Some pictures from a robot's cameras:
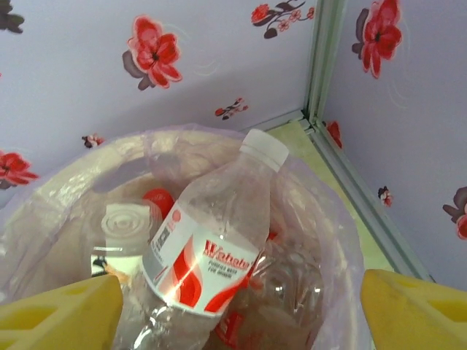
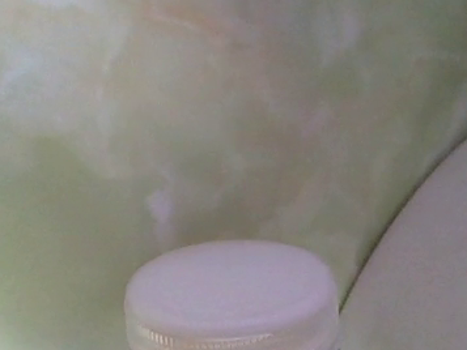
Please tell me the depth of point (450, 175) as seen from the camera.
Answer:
15.2 cm
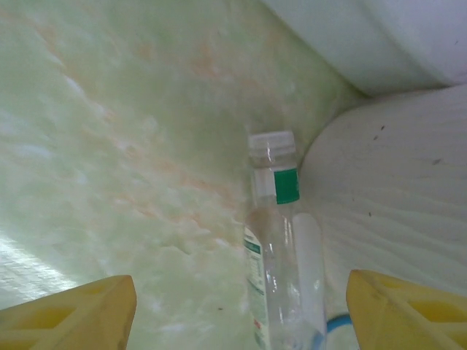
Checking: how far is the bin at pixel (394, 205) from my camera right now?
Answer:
18.1 cm
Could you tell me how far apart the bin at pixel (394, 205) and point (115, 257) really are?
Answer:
21.2 cm
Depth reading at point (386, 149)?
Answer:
20.3 cm
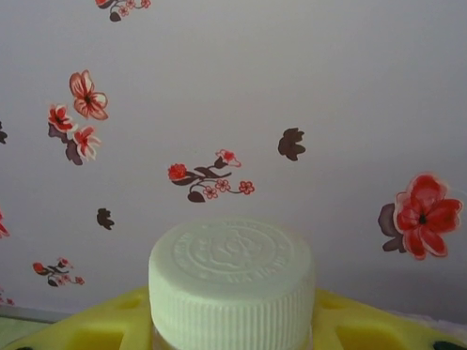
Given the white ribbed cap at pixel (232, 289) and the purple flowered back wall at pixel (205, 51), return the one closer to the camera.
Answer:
the white ribbed cap
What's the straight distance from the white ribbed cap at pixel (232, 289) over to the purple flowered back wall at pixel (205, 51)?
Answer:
38.4 cm
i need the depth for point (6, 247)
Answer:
70.3 cm
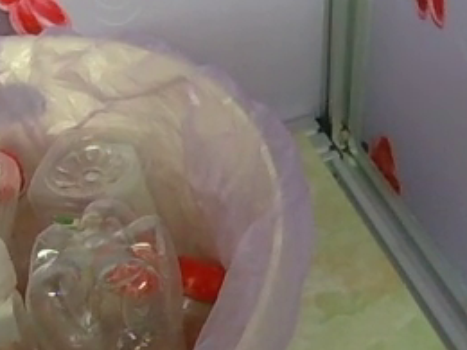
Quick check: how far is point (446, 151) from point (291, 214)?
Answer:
38.8 cm
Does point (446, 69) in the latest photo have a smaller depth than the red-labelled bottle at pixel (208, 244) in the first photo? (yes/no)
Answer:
no
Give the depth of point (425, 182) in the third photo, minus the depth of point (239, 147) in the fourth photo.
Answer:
-29.1 cm
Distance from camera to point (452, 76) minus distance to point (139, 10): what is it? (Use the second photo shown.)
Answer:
5.3 cm
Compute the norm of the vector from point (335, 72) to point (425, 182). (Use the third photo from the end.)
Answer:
17.1 cm
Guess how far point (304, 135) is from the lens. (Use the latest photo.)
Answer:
74.9 cm
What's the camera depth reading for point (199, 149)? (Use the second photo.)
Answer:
11.2 cm
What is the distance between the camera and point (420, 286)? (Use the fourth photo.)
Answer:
48.2 cm
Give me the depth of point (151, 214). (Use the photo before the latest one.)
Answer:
55.4 cm
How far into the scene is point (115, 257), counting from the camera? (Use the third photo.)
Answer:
23.2 cm
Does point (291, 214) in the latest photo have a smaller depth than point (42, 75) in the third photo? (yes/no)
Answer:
no
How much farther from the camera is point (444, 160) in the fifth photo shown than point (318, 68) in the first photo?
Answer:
9.7 cm
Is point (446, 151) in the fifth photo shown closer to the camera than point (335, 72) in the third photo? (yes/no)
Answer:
no
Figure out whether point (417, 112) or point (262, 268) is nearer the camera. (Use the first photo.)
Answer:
point (262, 268)
